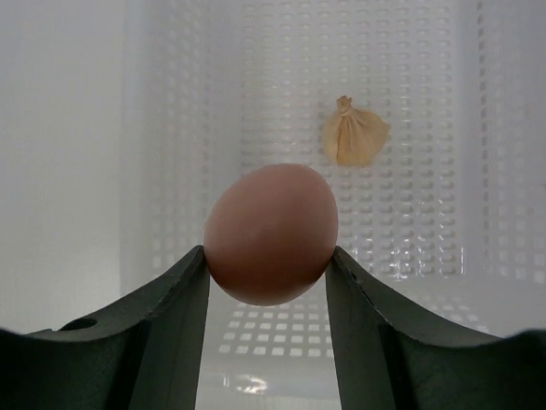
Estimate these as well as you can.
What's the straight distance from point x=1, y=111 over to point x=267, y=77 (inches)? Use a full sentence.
The vector from point x=1, y=111 to point x=267, y=77 has a length of 9 in.
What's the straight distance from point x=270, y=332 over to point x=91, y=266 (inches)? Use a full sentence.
The vector from point x=270, y=332 to point x=91, y=266 has a length of 7 in.
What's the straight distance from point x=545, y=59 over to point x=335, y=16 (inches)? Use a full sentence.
The vector from point x=545, y=59 to point x=335, y=16 has a length of 6 in.
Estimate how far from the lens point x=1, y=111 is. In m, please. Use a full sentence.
The depth of point x=1, y=111 is 0.32 m.
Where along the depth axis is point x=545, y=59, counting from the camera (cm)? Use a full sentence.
Along the camera's viewing axis, point x=545, y=59 is 22 cm out.
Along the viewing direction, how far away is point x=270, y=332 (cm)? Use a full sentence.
Point x=270, y=332 sits 23 cm from the camera.
